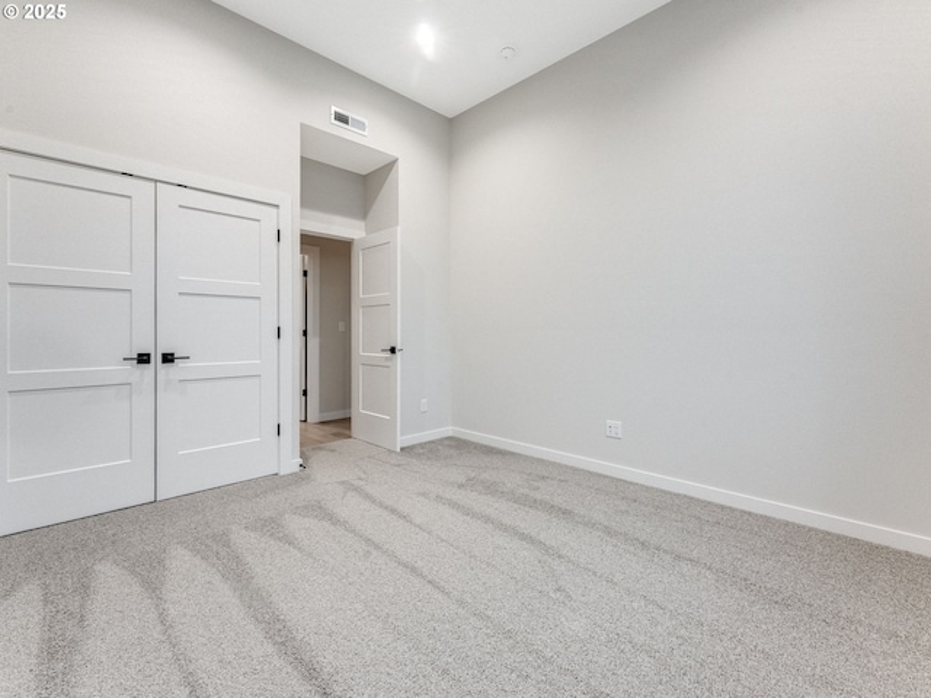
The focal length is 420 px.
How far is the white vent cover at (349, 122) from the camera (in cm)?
365.5
